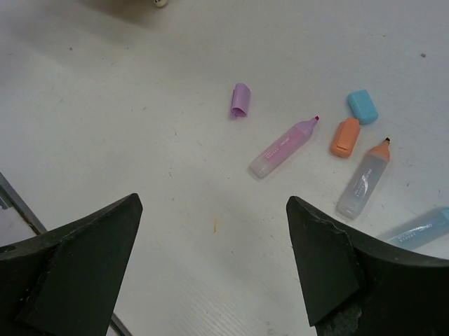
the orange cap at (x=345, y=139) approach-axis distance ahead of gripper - 14.3 cm.
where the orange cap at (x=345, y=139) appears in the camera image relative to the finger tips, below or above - Above.
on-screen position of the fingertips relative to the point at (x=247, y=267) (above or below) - Above.
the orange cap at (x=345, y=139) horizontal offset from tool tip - 14.2 cm right.
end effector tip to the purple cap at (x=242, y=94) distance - 23.4 cm.
